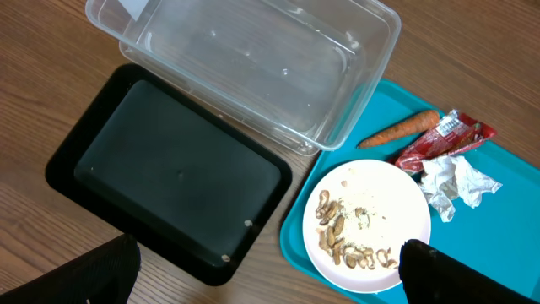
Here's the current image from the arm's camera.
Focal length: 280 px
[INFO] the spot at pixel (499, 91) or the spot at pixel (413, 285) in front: spot at pixel (413, 285)
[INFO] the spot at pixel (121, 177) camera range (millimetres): 375
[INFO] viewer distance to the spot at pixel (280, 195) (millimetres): 391
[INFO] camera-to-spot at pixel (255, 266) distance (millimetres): 389
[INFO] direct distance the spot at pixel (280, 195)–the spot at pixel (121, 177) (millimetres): 221
